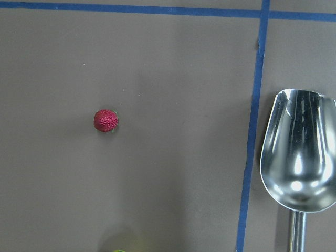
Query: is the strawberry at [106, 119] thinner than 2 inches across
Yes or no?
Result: Yes.
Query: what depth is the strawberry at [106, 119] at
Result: Approximately 12.7 inches.
